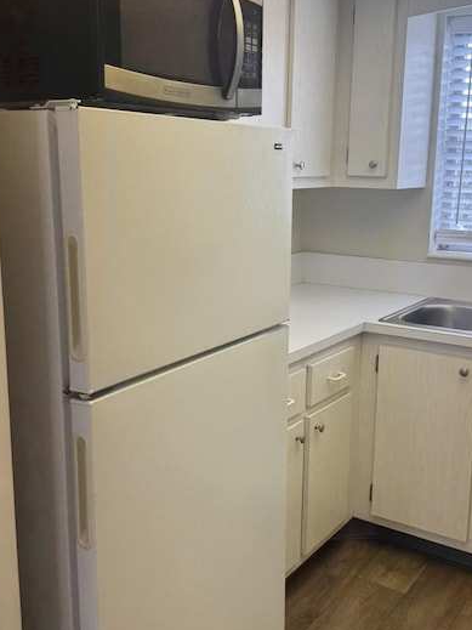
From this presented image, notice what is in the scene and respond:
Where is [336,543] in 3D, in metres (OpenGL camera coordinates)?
(0.40, -0.89, -2.82)

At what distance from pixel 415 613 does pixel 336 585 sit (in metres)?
0.29

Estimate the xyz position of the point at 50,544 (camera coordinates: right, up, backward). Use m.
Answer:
(-0.34, -0.42, -1.35)

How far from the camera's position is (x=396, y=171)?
9.26 feet

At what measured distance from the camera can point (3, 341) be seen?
3.90 ft

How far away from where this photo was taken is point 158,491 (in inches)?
55.8

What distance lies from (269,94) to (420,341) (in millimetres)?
1002

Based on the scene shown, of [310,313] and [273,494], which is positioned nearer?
[273,494]

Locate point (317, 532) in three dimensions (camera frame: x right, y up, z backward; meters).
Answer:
(0.28, -0.75, -2.50)

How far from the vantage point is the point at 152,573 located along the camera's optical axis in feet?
4.70

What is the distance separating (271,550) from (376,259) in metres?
1.67

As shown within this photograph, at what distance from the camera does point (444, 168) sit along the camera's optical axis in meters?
3.03

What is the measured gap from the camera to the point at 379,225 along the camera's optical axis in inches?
125

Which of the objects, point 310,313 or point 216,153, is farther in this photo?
point 310,313

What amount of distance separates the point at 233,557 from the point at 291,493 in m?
0.64

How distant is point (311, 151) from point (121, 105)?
1.53 m

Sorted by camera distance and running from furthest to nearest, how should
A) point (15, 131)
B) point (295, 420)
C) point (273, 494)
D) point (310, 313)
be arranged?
point (310, 313) → point (295, 420) → point (273, 494) → point (15, 131)

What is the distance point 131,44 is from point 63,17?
123 mm

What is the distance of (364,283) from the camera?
3.22 meters

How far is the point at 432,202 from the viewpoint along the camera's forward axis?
3035 mm

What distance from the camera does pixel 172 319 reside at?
139cm

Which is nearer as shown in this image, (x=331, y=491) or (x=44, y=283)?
(x=44, y=283)

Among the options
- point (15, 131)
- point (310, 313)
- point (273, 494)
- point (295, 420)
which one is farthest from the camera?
point (310, 313)
